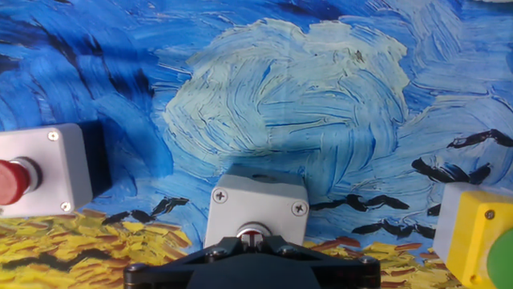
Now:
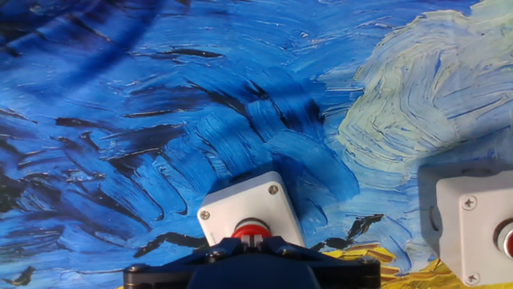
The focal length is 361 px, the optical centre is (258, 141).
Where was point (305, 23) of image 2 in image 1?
out of view
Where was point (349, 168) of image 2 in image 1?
[168, 147]
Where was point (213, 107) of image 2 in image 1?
[48, 49]
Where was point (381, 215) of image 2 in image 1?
[187, 200]
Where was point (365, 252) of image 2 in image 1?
[165, 232]
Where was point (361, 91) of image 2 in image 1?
[189, 75]
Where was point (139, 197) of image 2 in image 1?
out of view
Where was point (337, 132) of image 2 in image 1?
[164, 110]
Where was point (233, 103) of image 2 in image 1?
[67, 51]
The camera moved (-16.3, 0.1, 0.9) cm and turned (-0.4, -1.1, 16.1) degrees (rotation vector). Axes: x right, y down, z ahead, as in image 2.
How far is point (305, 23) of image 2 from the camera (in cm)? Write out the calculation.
In image 1: out of view, so can't triangulate
Estimated depth ≈ 32.1 cm
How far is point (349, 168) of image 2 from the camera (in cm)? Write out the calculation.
In image 1: (168, 147)
Lens distortion: small
Corrected for the turn = (168, 147) rotated by (0.4, 1.1, -16.1) degrees = (180, 168)
Disparity in x = 180 − 349 = -169 px
Pixels from centre = 180 − 258 = -78 px
Depth = (focal length × move right − pixels from centre × move ahead) ÷ disparity = (361 × (-16.3) − (-78) × 0.9) ÷ (-169) = (-5884.3 − (-70.2)) ÷ (-169) = -5814.1 ÷ (-169) = 34.4 cm
